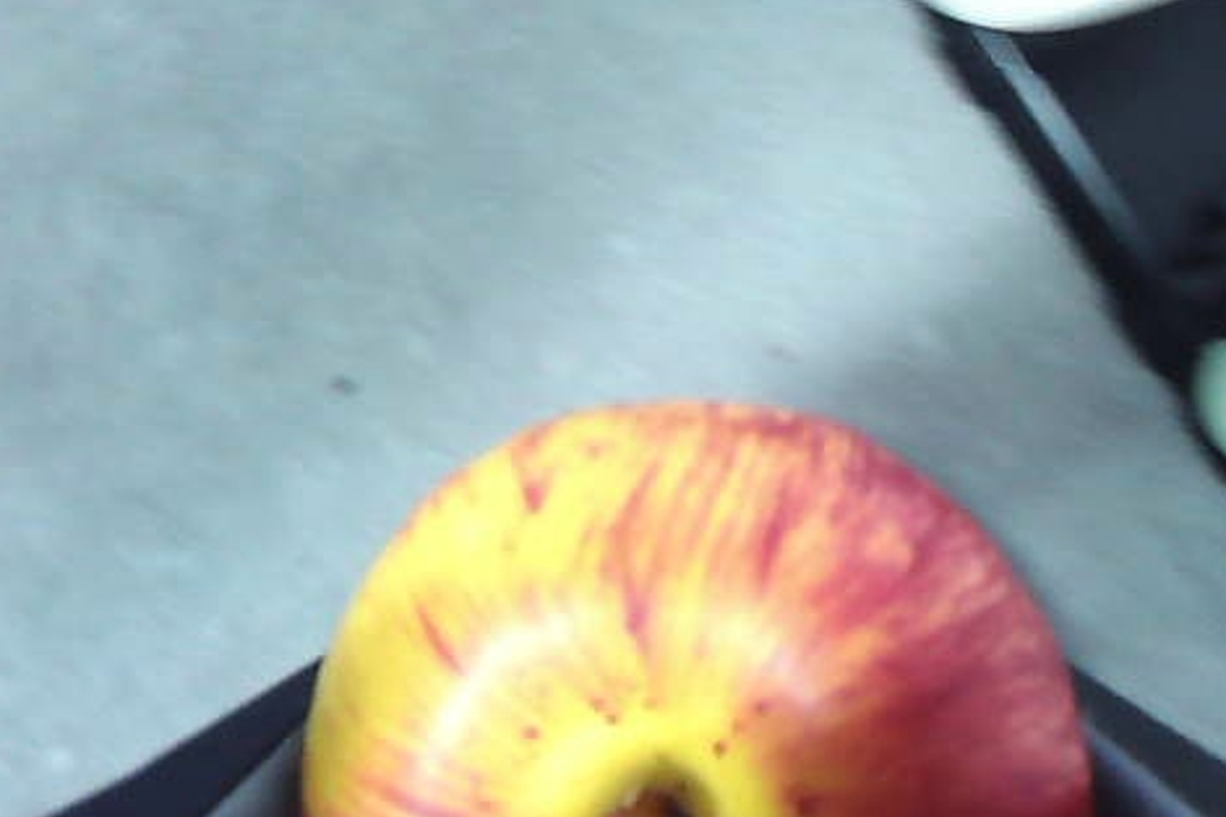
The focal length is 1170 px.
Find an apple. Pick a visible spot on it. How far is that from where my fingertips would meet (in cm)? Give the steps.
Where the fingertips would meet: pixel (698, 669), depth ≈ 13.4 cm
Apple: pixel (700, 737), depth ≈ 8.4 cm
Ahead = object depth − fingertip depth = 8.4 − 13.4 = -5.0 cm
Right of the fingertips ≈ 0.0 cm
Down from the fingertips ≈ -0.5 cm
Distance = √(ahead² + right² + down²) = √((-5.0)² + 0.0² + (-0.5)²) = 5.0 cm
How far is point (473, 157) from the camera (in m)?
0.325
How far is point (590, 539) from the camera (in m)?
0.086
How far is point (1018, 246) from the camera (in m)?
0.351
